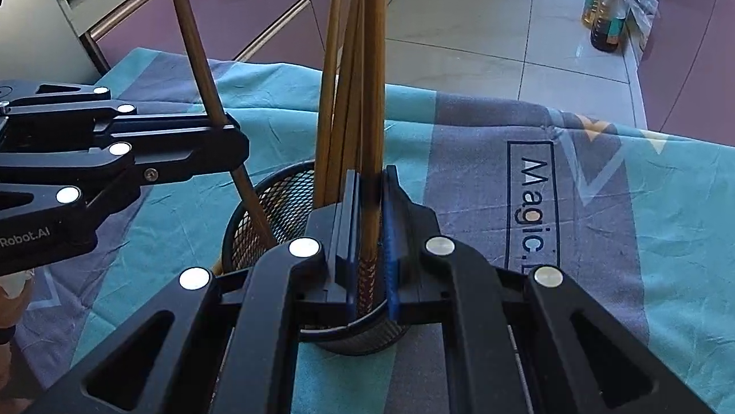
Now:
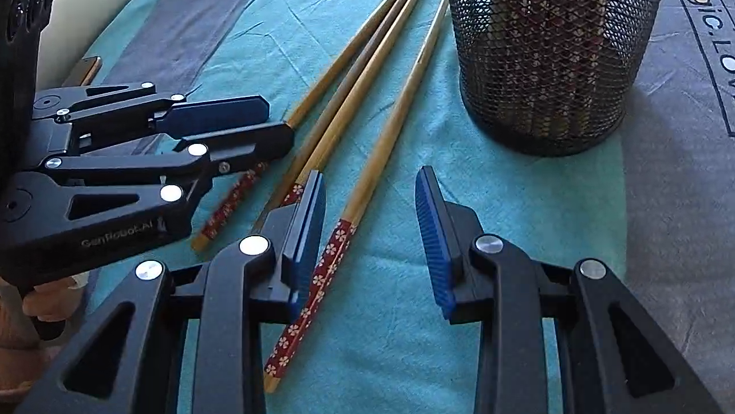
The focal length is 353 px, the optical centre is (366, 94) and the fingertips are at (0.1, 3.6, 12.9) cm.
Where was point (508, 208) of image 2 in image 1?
[310, 381]
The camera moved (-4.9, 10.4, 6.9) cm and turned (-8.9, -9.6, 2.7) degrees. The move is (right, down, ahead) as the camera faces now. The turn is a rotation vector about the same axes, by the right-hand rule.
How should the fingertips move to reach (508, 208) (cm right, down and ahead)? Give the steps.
Same point in image 1: (310, 381)
Lens distortion: too large to triangulate
Depth ≈ 11.7 cm
Right of the camera ≈ 5.2 cm
Down from the camera ≈ 4.2 cm
Offset = (right, down, depth) - fingertips = (5.2, 4.2, 11.7) - (0.1, 3.6, 12.9) = (5.1, 0.6, -1.2) cm
Between the fingers? no
